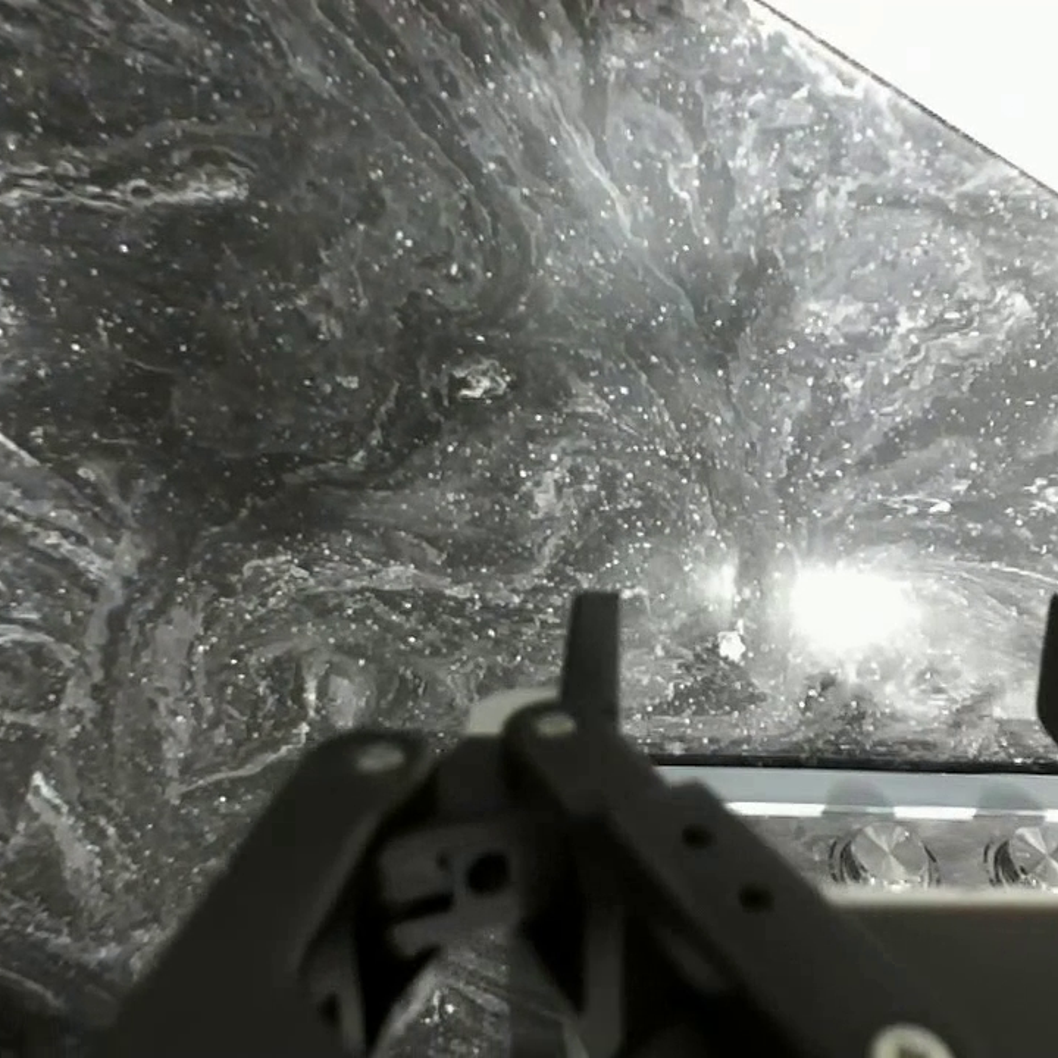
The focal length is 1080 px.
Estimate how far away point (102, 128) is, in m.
0.292
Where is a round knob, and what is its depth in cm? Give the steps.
Position in the image: (882, 857)
Endpoints: (833, 855), (932, 855)
Size in the image = 932 - 833 = 99 px
Physical size: about 3.6 cm
Distance from the camera = focal length * physical size / size in the image = 1080 * 3.6 / 99 = 39.3 cm
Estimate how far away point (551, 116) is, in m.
0.290
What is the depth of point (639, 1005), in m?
0.099
